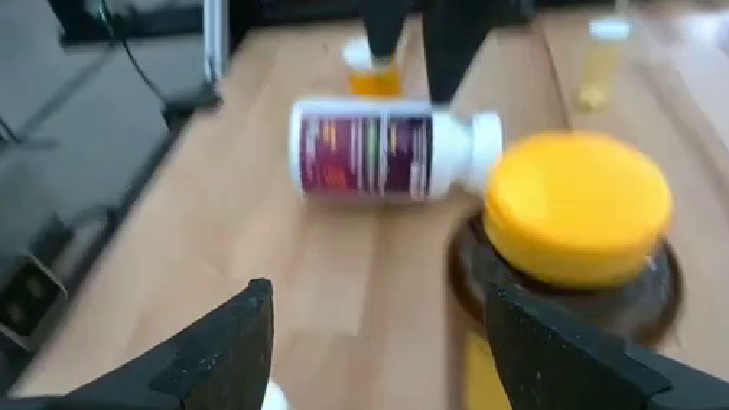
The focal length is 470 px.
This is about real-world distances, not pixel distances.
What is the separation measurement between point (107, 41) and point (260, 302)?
66.3 cm

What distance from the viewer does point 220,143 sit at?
0.413 metres

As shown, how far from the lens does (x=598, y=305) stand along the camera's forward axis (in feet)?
0.411

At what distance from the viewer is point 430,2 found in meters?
0.311

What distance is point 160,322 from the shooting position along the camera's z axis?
28.1 cm

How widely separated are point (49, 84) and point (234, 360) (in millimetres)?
3010

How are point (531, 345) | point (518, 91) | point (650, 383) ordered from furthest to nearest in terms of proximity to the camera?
point (518, 91) > point (531, 345) > point (650, 383)

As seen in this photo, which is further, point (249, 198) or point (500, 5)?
point (249, 198)

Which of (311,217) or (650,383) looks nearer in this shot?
(650,383)

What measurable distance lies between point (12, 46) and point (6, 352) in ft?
11.811

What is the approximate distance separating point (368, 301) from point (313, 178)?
8.1cm

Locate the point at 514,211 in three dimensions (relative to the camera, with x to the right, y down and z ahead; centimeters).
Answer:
(4.0, 0.2, 12.6)

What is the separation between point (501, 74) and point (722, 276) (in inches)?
9.64

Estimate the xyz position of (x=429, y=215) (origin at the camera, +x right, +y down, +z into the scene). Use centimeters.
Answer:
(4.3, 0.7, 31.7)

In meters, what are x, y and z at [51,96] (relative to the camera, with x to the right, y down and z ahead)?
(-1.634, -0.569, 2.364)

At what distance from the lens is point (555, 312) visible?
88mm

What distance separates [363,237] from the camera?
0.311 m

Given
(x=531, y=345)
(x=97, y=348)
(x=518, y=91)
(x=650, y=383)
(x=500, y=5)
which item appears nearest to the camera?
(x=650, y=383)

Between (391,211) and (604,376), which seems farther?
(391,211)

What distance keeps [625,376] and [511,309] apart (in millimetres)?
30

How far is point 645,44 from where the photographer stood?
1.437 ft

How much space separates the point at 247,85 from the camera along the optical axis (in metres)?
0.483

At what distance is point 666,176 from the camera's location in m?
0.316
